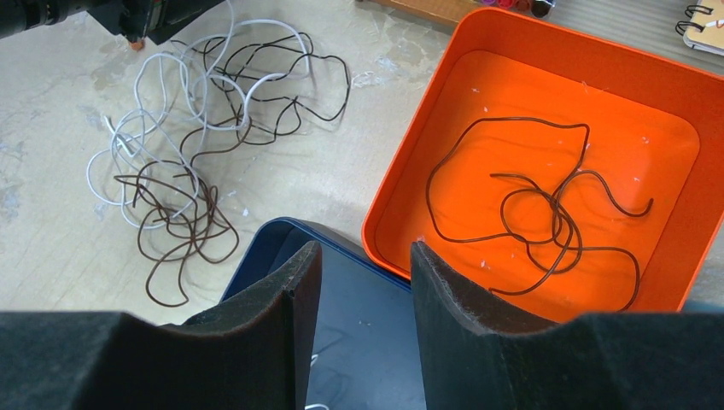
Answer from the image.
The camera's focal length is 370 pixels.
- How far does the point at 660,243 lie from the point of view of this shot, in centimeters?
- About 25 cm from the camera.
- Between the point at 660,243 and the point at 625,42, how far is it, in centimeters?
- About 15 cm.
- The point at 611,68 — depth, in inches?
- About 10 in.
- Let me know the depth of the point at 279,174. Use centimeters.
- Depth: 32 cm.
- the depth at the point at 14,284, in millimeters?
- I'd say 361 mm.
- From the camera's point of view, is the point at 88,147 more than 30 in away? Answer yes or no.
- no
